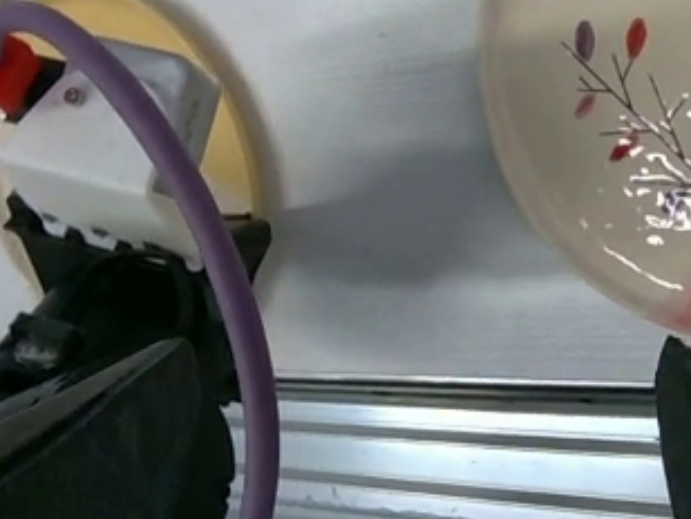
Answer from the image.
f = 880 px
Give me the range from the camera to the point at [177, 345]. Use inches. 5.8 inches
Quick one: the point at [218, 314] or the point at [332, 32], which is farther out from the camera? The point at [332, 32]
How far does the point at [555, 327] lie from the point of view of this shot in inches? 14.6 inches
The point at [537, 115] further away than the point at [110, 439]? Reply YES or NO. YES
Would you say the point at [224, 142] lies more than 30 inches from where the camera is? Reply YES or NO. NO
